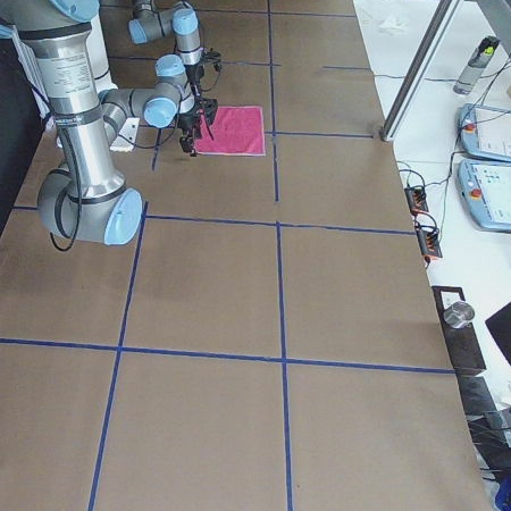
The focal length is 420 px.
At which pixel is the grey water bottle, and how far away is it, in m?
(483, 53), 1.622 m
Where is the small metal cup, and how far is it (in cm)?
(458, 315), 107.7 cm
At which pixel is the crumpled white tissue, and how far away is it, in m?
(392, 23), 2.038 m
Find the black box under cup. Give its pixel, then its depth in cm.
(465, 352), 105.2 cm
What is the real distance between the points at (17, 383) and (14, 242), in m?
0.408
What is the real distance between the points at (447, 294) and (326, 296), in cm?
34.6
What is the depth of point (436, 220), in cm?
132.6
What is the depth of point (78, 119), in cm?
72.3
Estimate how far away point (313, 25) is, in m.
1.862
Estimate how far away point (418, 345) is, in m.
1.026
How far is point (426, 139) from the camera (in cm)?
159.4
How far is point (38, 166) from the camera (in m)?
1.358
